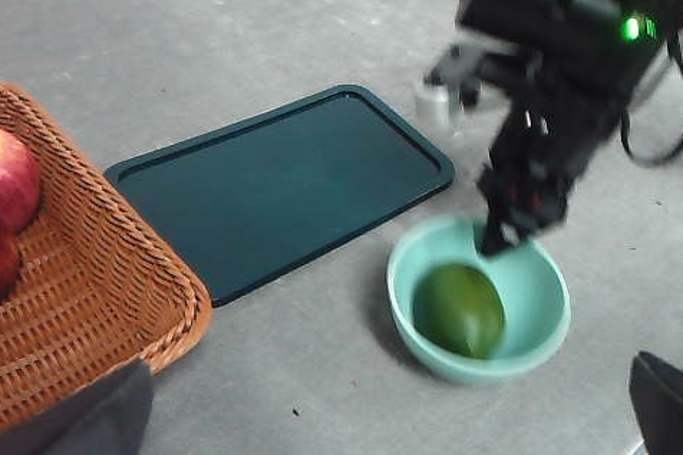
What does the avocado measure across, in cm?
A grasp on the avocado requires a jaw opening of about 7 cm.
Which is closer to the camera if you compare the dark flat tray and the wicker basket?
Between the dark flat tray and the wicker basket, the one closer to the camera is the wicker basket.
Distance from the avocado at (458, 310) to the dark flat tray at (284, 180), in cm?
Taking depth into account, the dark flat tray and the avocado are 20 cm apart.
